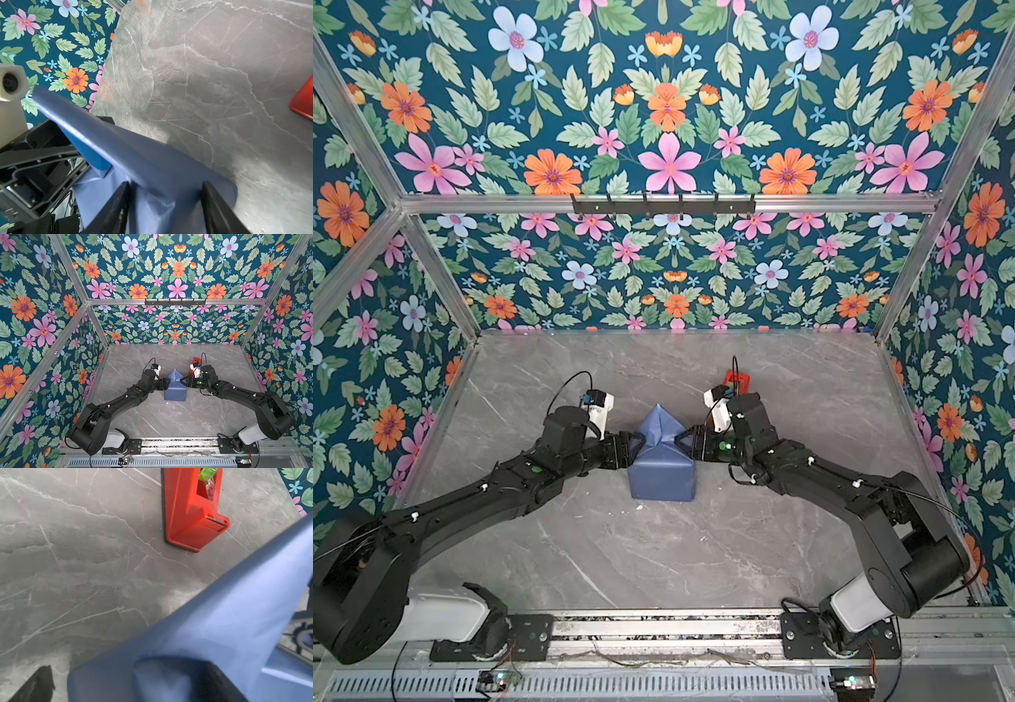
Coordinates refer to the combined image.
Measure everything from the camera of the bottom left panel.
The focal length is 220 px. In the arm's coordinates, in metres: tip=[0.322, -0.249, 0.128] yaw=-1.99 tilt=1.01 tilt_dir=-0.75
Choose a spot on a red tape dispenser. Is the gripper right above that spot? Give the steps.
Red tape dispenser: at (192, 491)
Going straight down, the gripper lands at: (67, 676)
Offset right in the picture ≈ 0.121 m
Offset up in the picture ≈ 0.192 m
Picture right, in the arm's axes = (cos(yaw), sin(yaw)) = (cos(-1.99), sin(-1.99)) = (-0.407, -0.913)
Picture up, in the arm's axes = (-sin(yaw), cos(yaw)) = (0.913, -0.407)
Move = offset right × picture right + offset up × picture up = 0.121 × (-0.407, -0.913) + 0.192 × (0.913, -0.407) = (0.126, -0.189) m
New position = tip + move = (0.322, -0.249) + (0.126, -0.189) = (0.448, -0.438) m
Length of the move = √(0.126² + (-0.189)²) = 0.227 m
Lined up (within 0.02 m)? 0.227 ≥ 0.02, so no
